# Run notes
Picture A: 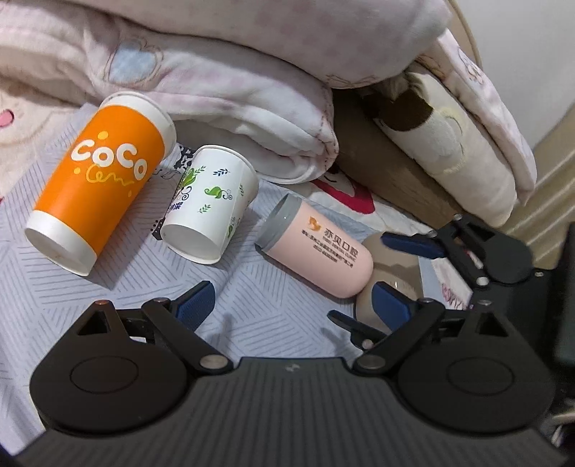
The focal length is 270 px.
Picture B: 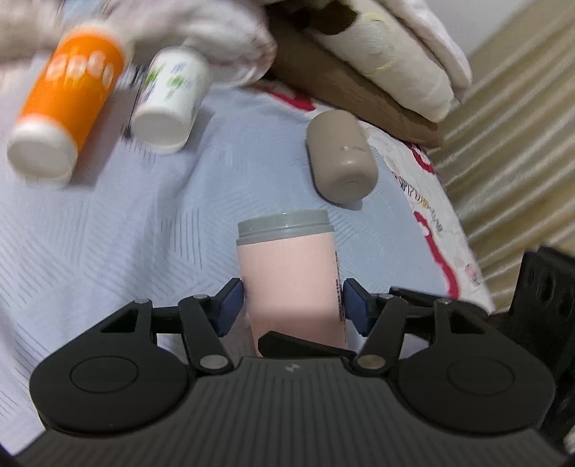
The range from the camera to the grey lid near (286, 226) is 0.14 m.
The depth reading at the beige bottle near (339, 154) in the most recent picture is 0.28 m.
